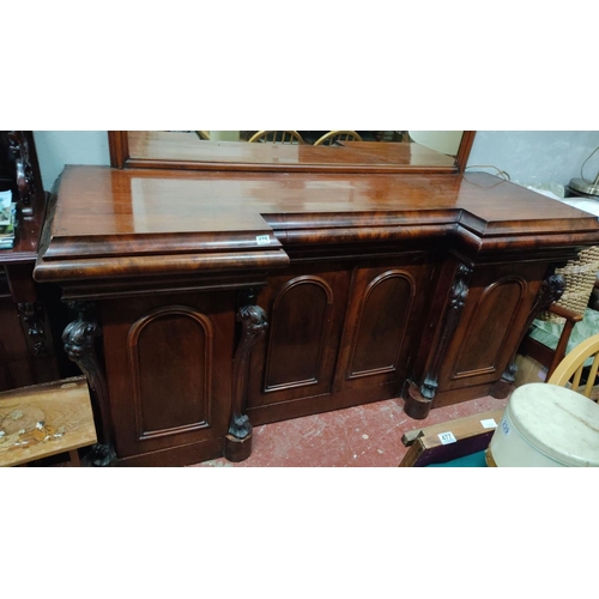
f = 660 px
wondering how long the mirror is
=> around 1.57 m
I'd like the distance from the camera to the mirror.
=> 2.94 m from the camera.
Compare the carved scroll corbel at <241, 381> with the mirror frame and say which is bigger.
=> Going with the mirror frame.
